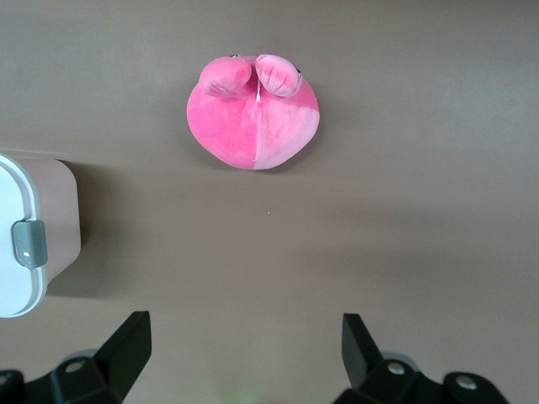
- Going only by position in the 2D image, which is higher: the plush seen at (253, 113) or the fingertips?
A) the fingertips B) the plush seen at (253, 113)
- B
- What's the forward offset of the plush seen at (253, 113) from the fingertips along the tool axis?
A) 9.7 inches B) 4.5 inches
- A
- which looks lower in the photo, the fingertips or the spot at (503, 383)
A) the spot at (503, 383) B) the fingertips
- A
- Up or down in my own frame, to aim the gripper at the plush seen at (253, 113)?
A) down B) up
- B
